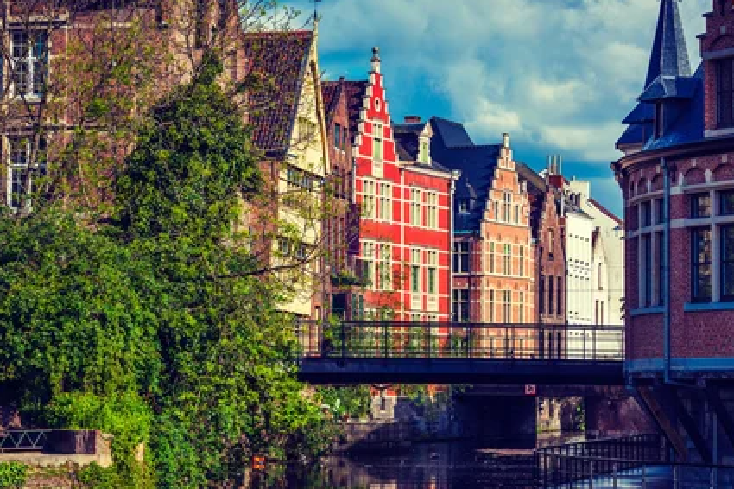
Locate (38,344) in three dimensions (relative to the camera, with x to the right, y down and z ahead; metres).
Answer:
(-6.61, 2.02, 37.94)

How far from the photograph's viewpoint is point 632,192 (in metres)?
41.1

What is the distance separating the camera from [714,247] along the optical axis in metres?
37.9

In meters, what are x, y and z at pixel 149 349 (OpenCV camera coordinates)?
(-4.65, 2.25, 40.27)

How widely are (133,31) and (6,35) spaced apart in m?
5.15

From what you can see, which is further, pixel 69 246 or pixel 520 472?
pixel 520 472

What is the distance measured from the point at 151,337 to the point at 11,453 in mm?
5853

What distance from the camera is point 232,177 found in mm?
46547

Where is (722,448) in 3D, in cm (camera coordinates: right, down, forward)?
(731, 419, 3906)

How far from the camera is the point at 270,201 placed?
47314 mm

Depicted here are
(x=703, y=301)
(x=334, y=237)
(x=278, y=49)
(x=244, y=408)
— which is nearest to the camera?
(x=703, y=301)

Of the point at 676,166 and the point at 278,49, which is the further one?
the point at 278,49

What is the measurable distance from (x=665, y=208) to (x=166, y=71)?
51.9ft

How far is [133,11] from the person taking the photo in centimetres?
5271

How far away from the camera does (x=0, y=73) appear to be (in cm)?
5397

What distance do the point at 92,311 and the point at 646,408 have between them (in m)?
12.1

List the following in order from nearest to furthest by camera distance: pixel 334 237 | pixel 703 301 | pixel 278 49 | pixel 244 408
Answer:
pixel 703 301, pixel 244 408, pixel 278 49, pixel 334 237

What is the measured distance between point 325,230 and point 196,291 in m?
28.0

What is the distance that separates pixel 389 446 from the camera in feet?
243

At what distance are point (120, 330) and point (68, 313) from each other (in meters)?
1.20

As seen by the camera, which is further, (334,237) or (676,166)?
(334,237)

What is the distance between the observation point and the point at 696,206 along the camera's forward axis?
126ft

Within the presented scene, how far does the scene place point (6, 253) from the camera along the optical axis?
40.2 metres
